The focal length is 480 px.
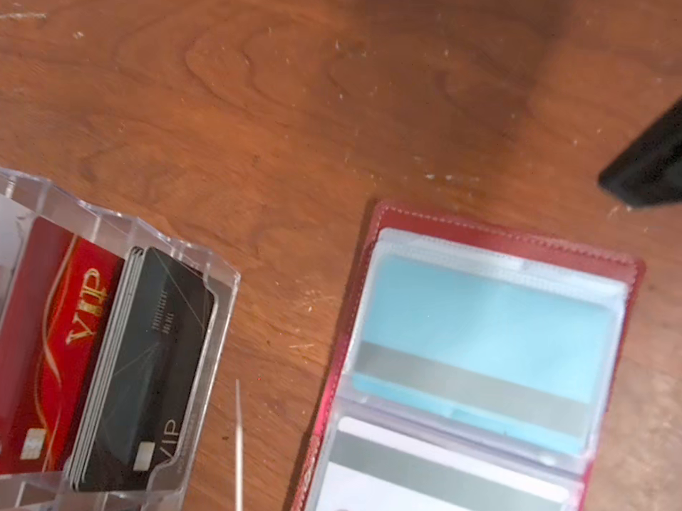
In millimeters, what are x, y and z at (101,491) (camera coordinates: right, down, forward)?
(-90, 83, 158)

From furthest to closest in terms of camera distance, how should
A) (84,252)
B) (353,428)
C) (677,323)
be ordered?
(677,323), (353,428), (84,252)

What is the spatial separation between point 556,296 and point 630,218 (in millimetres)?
47

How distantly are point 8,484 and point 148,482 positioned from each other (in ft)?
0.171

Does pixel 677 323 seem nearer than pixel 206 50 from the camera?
Yes

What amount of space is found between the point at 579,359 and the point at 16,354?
0.209m

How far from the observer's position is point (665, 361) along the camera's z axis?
0.704 ft

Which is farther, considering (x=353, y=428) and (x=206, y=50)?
(x=206, y=50)

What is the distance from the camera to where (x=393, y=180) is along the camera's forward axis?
0.768 feet

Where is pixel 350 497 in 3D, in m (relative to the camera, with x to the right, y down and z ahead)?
(0.003, 0.092, 0.189)

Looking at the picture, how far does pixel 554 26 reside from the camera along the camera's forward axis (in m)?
0.252

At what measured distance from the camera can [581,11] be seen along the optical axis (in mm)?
254

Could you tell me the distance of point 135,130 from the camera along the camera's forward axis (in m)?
0.241

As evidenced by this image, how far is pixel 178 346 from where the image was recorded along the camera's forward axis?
188mm

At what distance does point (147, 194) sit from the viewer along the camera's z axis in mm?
232

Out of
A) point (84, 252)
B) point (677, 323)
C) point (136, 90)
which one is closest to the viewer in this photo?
point (84, 252)

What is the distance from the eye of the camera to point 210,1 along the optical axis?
0.852 ft

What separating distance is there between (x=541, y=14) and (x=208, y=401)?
222 mm

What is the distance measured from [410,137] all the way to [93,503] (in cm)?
20.3

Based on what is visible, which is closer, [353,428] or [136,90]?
[353,428]

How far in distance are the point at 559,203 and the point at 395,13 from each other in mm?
112

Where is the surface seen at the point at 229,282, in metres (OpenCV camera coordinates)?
(-0.052, 0.012, 0.214)

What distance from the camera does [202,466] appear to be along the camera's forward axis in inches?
7.83
